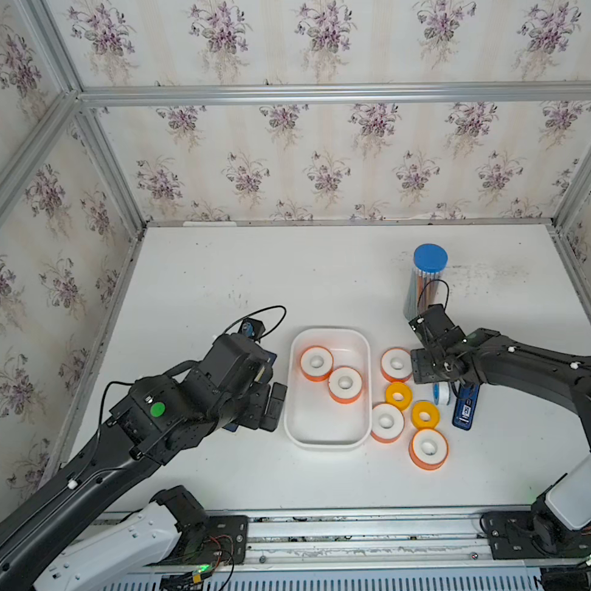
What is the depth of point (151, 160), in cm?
111.6
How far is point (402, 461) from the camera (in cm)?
83.0
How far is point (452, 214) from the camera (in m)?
1.272
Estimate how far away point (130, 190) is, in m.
1.172
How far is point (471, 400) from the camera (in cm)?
87.0
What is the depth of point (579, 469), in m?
0.573
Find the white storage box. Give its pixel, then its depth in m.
(328, 387), 0.901 m
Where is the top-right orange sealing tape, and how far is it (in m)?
(345, 383), 0.926 m
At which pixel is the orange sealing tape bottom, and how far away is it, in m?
(428, 449), 0.845 m
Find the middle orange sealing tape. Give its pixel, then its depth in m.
(317, 362), 0.950 m
